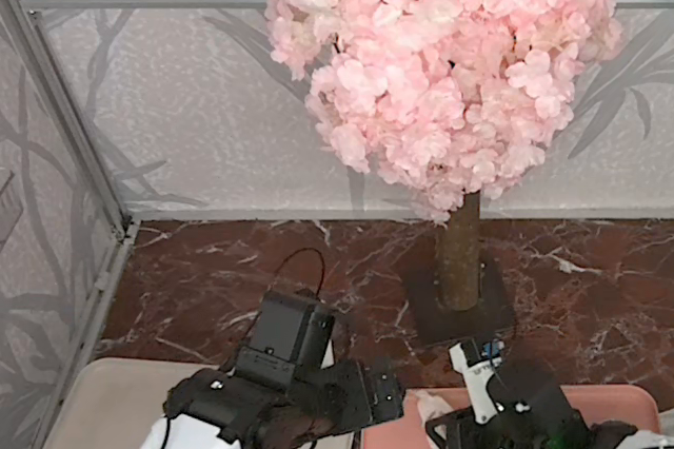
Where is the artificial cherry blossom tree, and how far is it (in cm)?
(447, 81), 67.9 cm
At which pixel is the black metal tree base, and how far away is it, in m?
(490, 314), 1.110 m
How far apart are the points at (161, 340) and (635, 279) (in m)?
0.688
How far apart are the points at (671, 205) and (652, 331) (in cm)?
27.2
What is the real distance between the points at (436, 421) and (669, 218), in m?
0.578
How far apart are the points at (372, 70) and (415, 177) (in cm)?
14.3
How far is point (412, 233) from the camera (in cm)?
121.8
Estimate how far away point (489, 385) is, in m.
0.750
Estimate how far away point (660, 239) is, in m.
1.214
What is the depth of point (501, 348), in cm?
81.6
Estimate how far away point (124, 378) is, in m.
1.042
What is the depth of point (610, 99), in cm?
111.6
